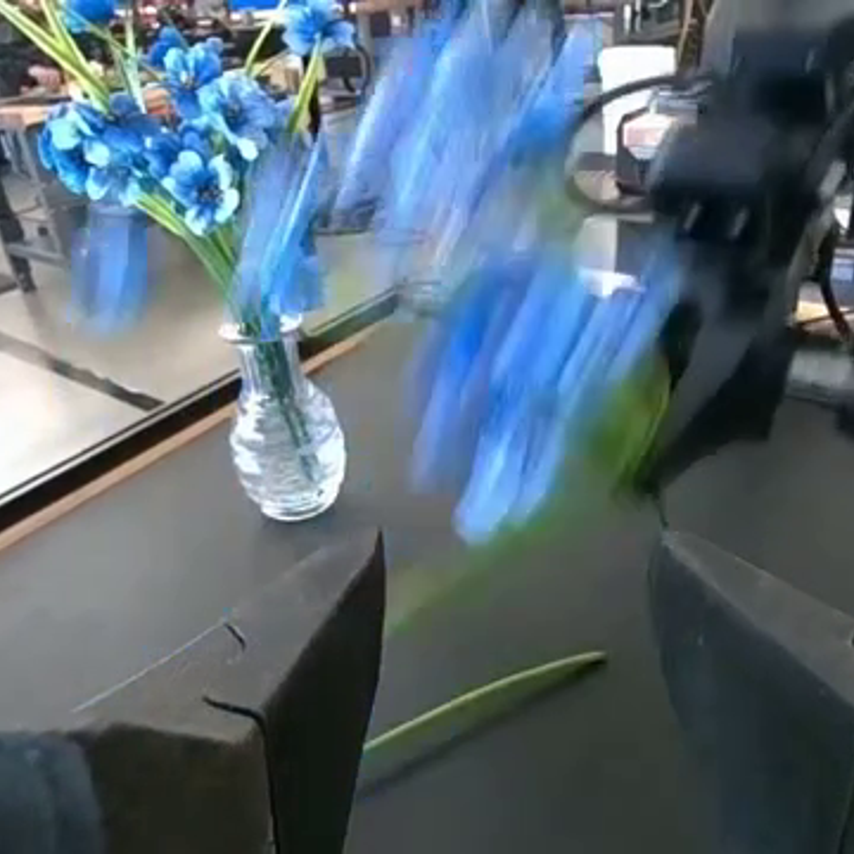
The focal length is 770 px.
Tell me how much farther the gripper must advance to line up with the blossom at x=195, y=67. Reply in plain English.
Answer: 29.6 cm or so.
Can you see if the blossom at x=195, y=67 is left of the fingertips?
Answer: yes
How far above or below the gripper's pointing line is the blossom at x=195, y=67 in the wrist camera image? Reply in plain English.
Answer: You need 9.5 cm up.
